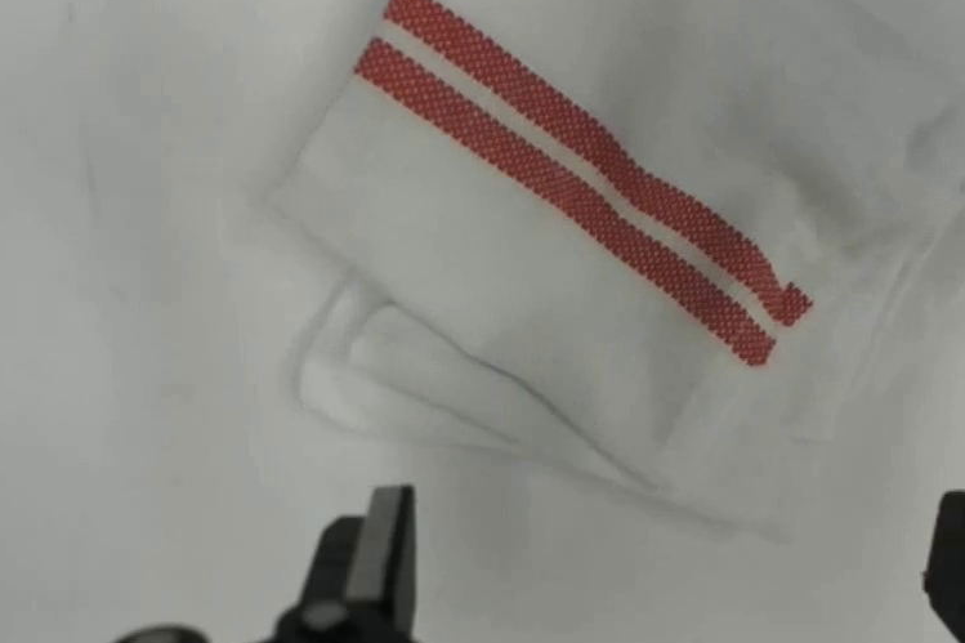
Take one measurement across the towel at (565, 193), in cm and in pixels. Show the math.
Actual size ≈ 16.6 cm
Opposite edges: (353, 67), (865, 371)
Size in the image = √((865 - 353)² + (371 - 67)²) = 595 px
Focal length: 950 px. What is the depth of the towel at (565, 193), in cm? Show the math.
Depth = focal length × actual size / size in the image = 950 × 16.6 / 595 = 26.5 cm
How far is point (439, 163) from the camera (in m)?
0.250
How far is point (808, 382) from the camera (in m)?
0.274
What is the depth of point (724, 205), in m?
0.252
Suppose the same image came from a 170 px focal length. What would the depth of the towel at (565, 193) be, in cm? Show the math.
Depth = focal length × actual size / size in the image = 170 × 16.6 / 595 = 4.7 cm
